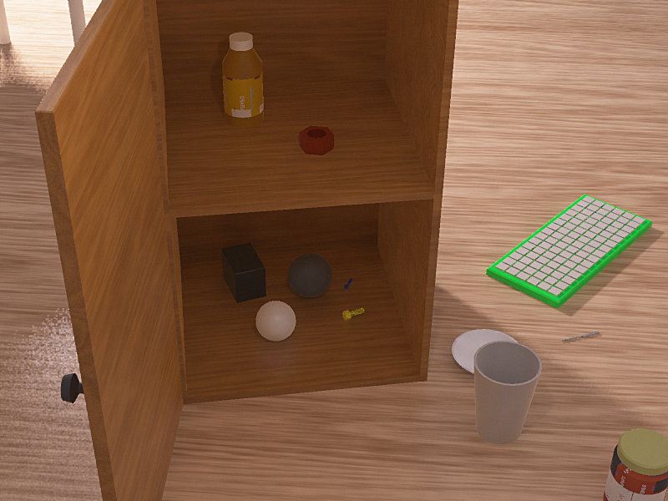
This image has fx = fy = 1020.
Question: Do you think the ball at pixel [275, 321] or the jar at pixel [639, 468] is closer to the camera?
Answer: jar

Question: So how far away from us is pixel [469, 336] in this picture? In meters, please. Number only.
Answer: 1.46

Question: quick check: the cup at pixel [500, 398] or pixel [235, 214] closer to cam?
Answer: cup at pixel [500, 398]

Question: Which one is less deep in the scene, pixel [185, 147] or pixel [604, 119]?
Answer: pixel [185, 147]

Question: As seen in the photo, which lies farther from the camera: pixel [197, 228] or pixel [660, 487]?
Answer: pixel [197, 228]

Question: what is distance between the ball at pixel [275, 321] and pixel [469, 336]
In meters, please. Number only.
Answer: 0.28

